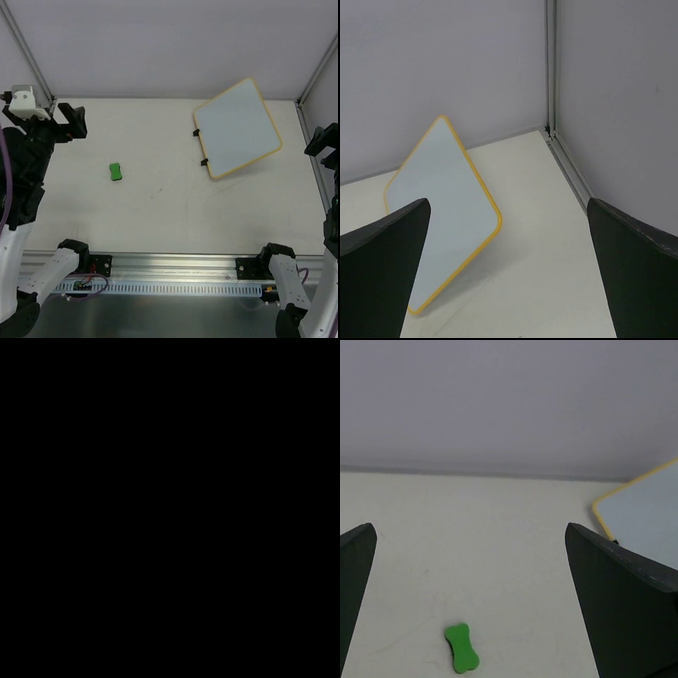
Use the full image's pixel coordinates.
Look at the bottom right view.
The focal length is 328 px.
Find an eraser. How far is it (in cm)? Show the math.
Location: (462, 648)
Opposite edges: (453, 625), (468, 671)
Span in the image = sqrt((468 - 453)^2 + (671 - 625)^2) = 48 px
Real span ≈ 7.3 cm
Distance = focal length * real span / span in the image = 328 * 7.3 / 48 = 49.9 cm
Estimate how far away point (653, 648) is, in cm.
7.8
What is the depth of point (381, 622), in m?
0.551
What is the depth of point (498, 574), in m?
0.637
